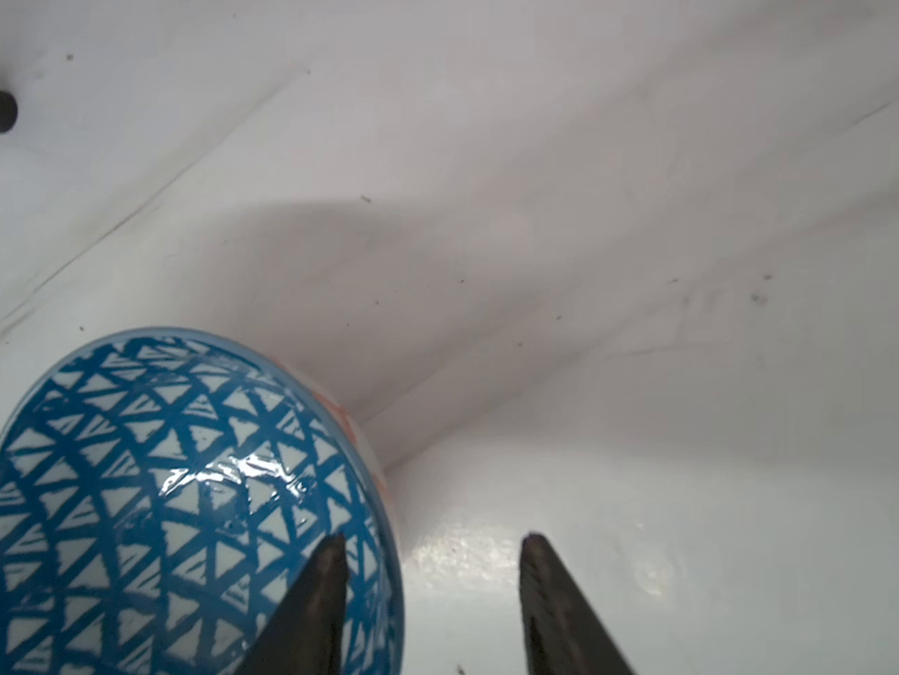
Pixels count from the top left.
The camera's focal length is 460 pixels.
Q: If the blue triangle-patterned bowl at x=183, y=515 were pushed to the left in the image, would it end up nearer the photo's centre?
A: no
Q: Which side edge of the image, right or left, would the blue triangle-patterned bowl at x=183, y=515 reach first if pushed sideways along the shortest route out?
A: left
